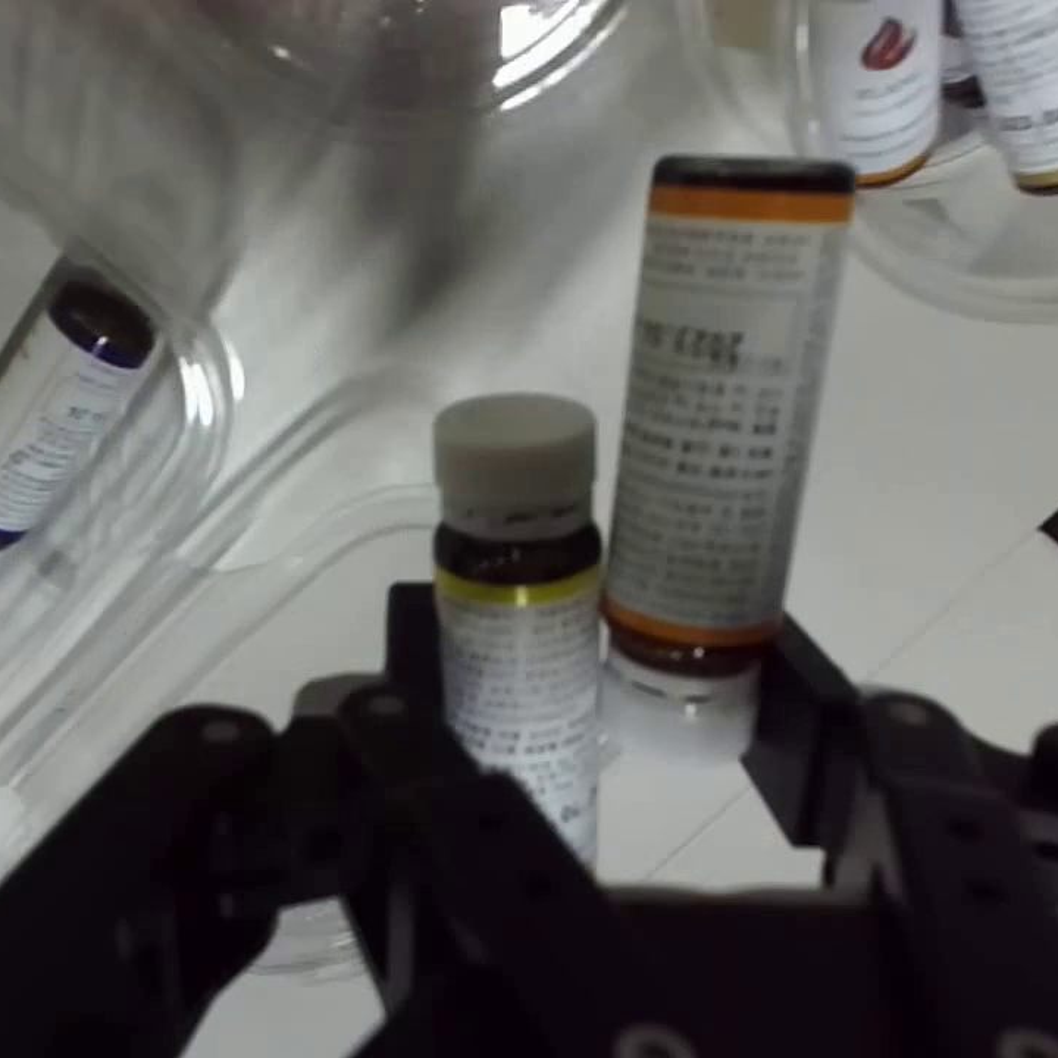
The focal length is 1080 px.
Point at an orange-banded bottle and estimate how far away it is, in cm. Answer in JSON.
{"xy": [747, 215], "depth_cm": 12.6}
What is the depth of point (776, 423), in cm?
13.5
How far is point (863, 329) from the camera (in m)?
0.270
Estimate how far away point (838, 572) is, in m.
0.307
